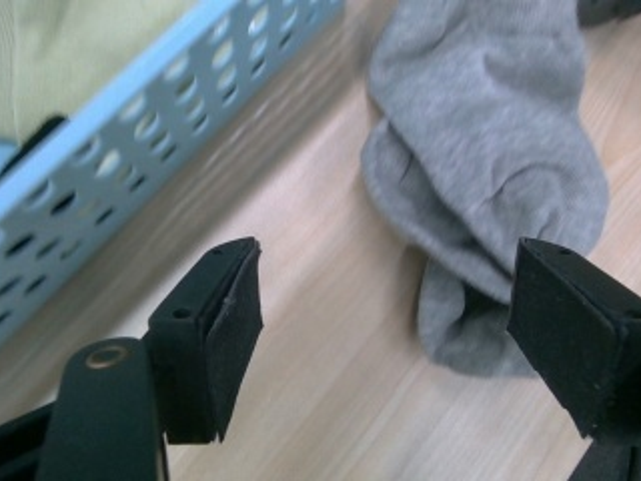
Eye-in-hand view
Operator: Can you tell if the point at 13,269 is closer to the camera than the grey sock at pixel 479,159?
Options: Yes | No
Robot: Yes
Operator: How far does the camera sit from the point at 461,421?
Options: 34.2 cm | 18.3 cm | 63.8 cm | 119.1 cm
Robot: 18.3 cm
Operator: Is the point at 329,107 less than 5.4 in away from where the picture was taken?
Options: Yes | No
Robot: No
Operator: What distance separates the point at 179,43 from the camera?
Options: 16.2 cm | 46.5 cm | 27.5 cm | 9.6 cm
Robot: 9.6 cm
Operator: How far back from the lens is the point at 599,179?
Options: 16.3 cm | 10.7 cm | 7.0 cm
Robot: 16.3 cm
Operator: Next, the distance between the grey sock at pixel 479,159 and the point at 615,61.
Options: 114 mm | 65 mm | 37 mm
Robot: 114 mm
